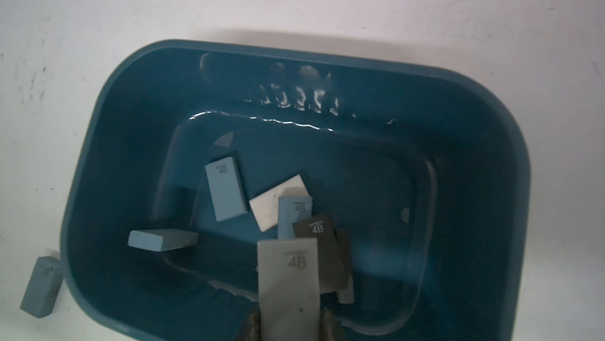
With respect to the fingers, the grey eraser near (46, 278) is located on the left.
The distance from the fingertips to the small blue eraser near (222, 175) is twelve centimetres.
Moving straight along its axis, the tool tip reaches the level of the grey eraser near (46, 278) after nine centimetres.
